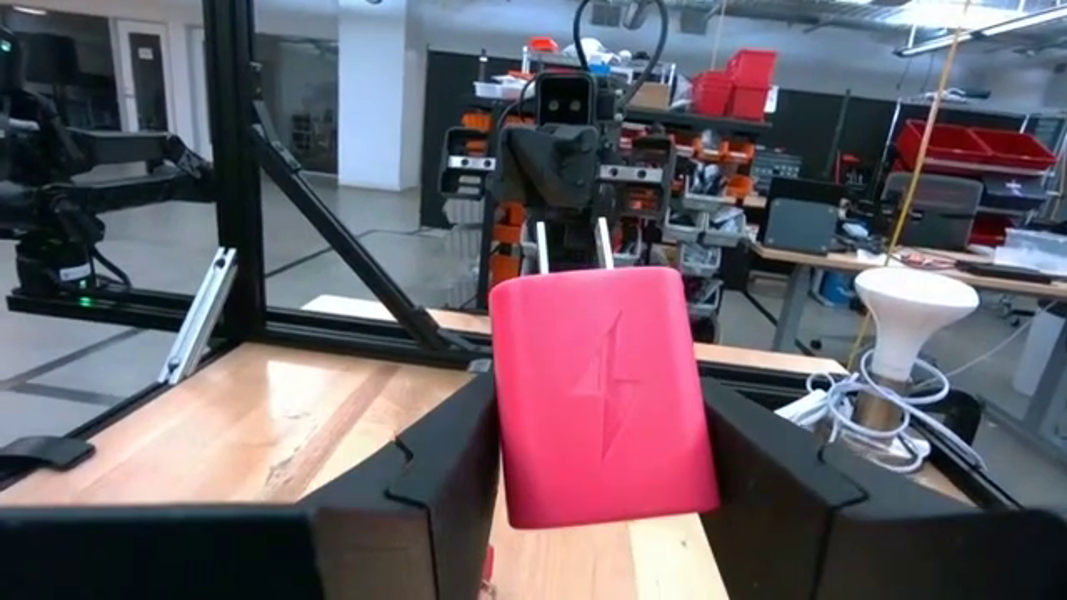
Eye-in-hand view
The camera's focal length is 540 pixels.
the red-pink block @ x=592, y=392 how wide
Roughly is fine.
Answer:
3 centimetres
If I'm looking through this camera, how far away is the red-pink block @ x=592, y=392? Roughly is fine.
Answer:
9 centimetres
